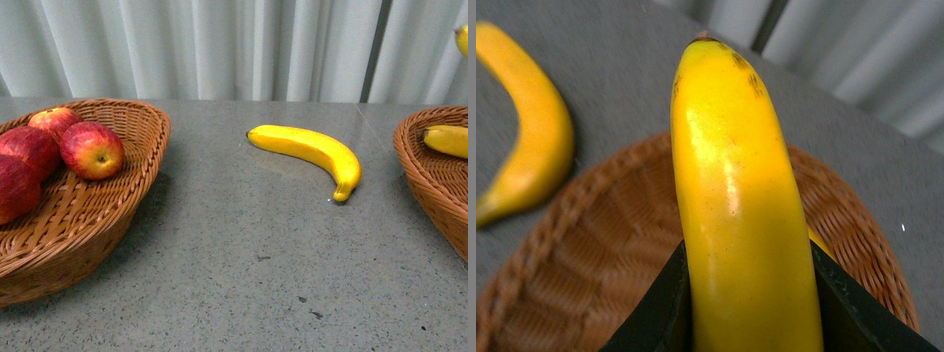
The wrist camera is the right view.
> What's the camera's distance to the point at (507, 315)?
14.7 centimeters
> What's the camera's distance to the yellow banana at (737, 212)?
7.4 centimeters
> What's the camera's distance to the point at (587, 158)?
25.9 centimeters
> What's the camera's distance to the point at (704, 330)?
7.2 centimeters
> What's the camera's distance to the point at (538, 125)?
22.5 centimeters
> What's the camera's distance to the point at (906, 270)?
30.1 centimeters
